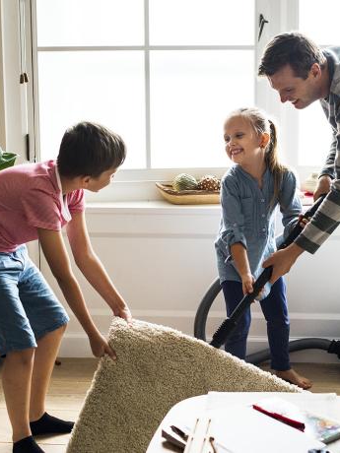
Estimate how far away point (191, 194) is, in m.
3.719
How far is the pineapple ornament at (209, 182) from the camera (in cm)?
375.0
